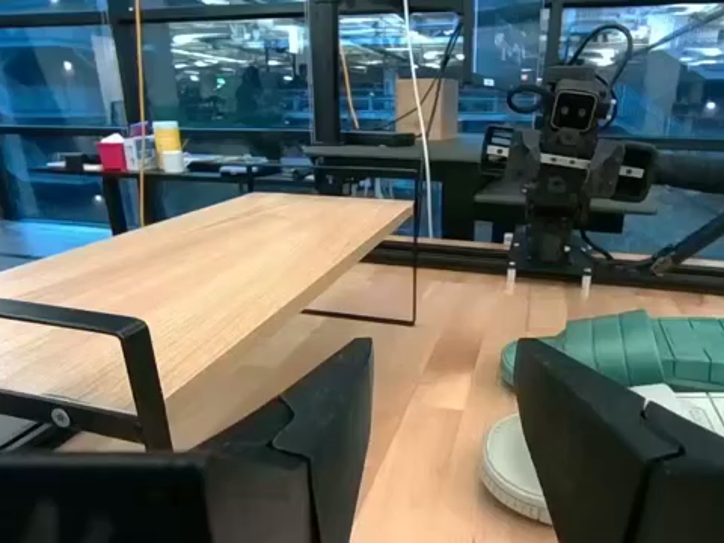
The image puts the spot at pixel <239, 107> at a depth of 11.1 feet.
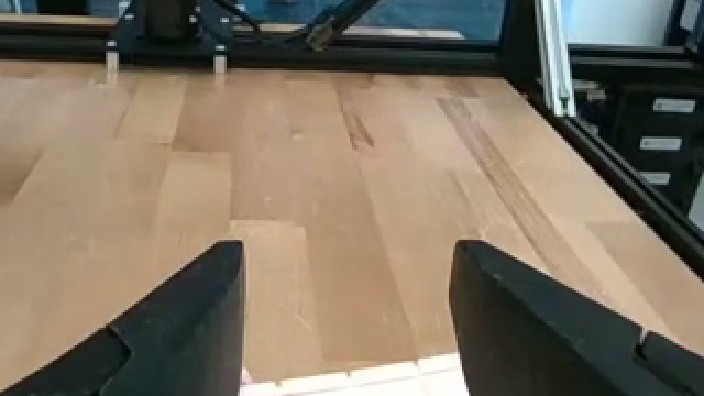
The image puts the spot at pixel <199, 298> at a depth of 0.3 feet.
